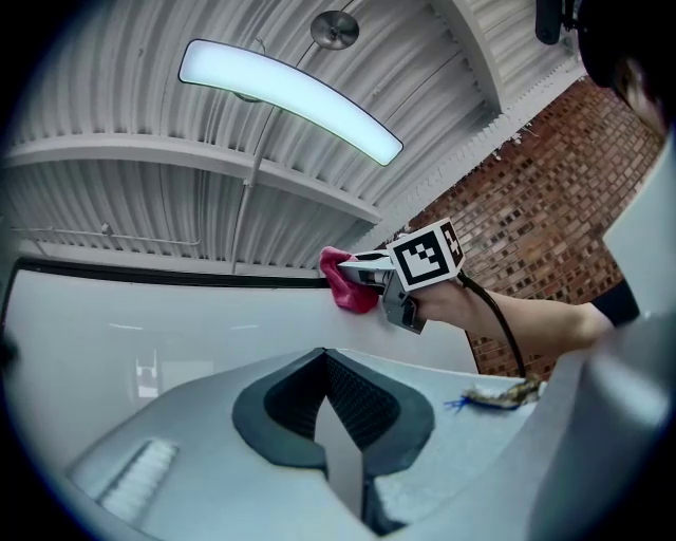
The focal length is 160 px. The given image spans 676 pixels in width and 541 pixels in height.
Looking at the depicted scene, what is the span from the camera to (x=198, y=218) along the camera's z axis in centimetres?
123.1

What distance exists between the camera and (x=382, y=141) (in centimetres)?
75.4

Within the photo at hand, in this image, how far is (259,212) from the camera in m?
1.461

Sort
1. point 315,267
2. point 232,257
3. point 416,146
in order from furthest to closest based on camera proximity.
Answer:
1. point 315,267
2. point 232,257
3. point 416,146

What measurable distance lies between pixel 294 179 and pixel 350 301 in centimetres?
119.5

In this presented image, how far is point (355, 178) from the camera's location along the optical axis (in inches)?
54.77

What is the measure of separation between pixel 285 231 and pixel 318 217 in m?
0.430

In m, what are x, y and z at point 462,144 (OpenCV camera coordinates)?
(1.144, -1.160, 1.059)

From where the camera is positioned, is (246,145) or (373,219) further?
(373,219)

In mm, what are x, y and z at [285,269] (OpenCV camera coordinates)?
(-839, 32, 2416)

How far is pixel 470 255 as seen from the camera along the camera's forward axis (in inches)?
39.82

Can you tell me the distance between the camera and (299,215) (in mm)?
1635

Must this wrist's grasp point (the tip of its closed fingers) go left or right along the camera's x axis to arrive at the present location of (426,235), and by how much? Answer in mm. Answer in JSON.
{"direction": "right", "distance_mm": 95}

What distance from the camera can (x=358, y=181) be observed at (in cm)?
142.7

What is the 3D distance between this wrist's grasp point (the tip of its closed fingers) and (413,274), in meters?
0.132

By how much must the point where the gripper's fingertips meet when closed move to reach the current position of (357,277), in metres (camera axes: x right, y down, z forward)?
(0.021, -0.038, 0.155)

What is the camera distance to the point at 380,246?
5.460ft

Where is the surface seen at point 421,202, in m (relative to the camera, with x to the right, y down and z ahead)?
(0.762, -0.610, 1.340)

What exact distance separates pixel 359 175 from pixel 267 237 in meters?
1.229

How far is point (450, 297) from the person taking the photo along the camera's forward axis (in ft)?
0.666

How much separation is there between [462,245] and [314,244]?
5.550ft

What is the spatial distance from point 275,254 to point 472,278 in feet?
7.182

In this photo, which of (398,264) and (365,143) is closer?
(398,264)

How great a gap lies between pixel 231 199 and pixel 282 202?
0.470 meters

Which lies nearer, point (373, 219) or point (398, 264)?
point (398, 264)

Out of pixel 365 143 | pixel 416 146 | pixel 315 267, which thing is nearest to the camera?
pixel 365 143
